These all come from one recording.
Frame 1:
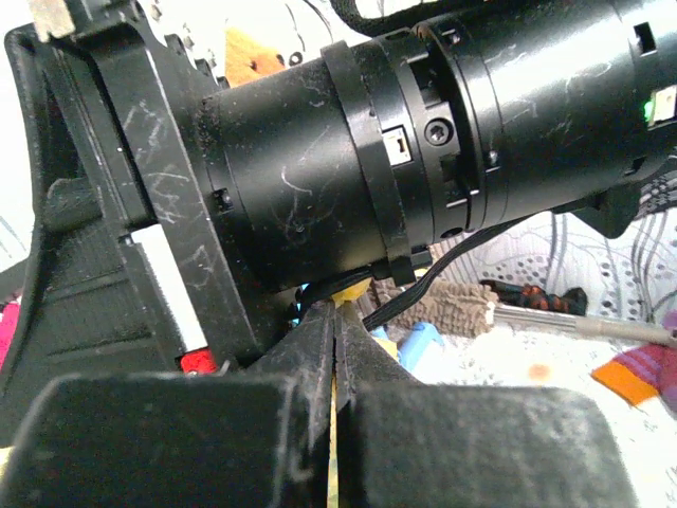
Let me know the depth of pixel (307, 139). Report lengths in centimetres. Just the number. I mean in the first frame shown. 10.3
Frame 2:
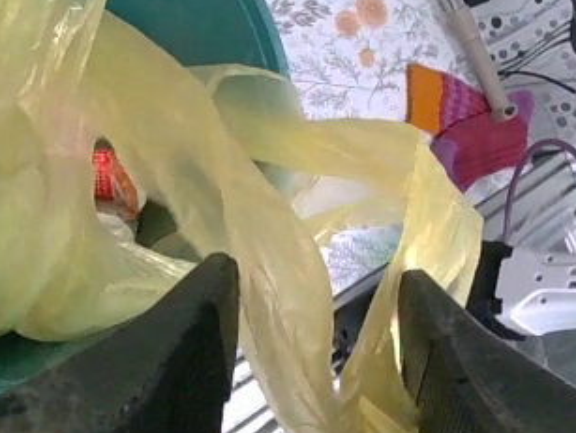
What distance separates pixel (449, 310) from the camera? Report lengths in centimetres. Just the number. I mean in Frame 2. 11.6
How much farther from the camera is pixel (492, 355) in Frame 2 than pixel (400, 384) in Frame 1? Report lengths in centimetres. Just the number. 6.2
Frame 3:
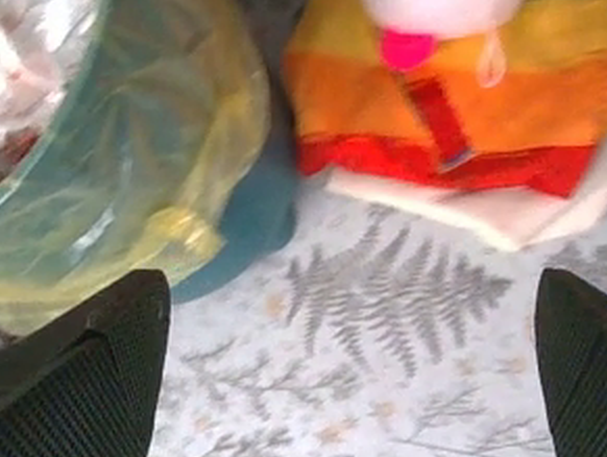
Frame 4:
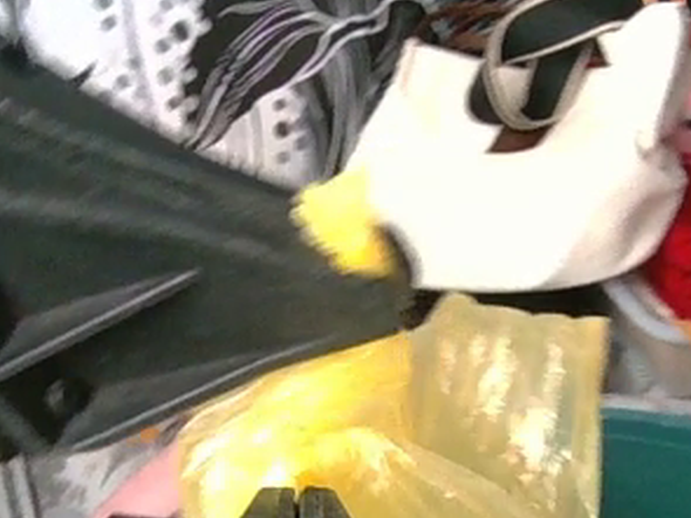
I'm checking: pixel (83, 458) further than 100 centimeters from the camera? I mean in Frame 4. no
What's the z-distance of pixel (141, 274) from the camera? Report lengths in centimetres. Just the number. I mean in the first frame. 9.7
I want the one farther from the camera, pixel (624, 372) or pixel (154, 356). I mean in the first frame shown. pixel (624, 372)
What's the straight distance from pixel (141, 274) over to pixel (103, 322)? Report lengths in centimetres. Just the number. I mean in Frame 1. 2.6
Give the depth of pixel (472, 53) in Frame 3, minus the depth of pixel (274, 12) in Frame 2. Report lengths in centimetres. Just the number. -19.6
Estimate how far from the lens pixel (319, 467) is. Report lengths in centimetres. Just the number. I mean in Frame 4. 15.4
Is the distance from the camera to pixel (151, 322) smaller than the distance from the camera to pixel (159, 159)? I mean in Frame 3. yes
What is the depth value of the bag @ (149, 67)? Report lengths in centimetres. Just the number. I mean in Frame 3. 35.7
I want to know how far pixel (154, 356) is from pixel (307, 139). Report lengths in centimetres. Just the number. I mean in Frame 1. 7.0
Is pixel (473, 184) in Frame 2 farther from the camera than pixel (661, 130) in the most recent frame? yes
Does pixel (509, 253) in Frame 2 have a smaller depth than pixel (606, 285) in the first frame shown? yes
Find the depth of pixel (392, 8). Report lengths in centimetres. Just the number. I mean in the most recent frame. 80.8
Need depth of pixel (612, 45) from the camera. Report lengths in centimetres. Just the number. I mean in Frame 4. 69.3
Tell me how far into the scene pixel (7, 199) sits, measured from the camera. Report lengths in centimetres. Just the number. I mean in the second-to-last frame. 33.1
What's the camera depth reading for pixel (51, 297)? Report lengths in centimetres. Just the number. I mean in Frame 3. 42.6
